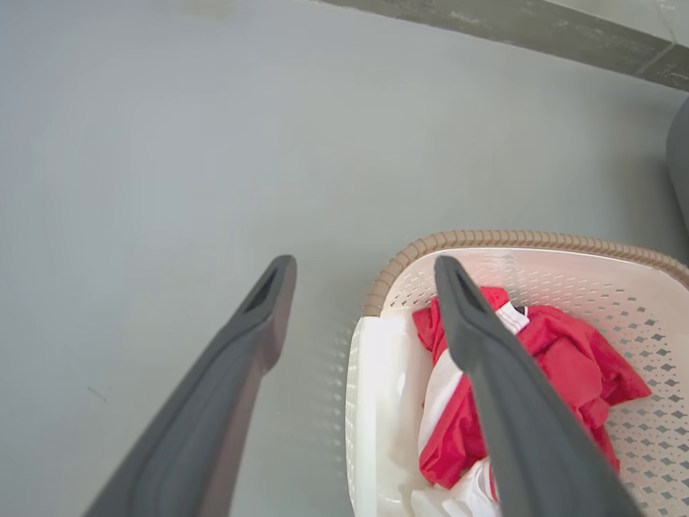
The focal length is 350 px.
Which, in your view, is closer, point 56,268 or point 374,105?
point 56,268

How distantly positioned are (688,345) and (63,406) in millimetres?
477

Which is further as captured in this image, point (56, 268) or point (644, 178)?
point (644, 178)

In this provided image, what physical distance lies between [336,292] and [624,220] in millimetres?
415

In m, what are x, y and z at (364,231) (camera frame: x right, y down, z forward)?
(0.022, -0.029, 0.368)

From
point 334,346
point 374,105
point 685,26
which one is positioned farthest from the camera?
point 685,26

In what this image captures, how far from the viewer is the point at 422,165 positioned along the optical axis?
0.410 m

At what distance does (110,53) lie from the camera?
1.175 ft

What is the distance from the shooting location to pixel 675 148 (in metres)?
0.390

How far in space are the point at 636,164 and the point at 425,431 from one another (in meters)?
0.524

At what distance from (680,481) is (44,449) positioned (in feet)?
1.543

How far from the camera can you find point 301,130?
385 mm

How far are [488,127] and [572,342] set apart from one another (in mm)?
298

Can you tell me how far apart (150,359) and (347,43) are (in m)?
0.419

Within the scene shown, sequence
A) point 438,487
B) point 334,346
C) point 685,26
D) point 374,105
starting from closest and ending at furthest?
point 438,487 → point 334,346 → point 374,105 → point 685,26

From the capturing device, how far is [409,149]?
0.412 meters

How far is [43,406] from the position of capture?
0.862 ft

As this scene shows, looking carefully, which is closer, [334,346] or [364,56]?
[334,346]

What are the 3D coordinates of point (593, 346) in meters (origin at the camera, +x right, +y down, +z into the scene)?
(0.210, 0.074, 0.287)

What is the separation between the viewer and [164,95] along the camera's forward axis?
1.180 ft

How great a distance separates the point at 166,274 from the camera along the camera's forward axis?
1.020 feet

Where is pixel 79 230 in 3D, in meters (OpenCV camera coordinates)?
(-0.232, -0.024, 0.304)

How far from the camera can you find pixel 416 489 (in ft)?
0.882
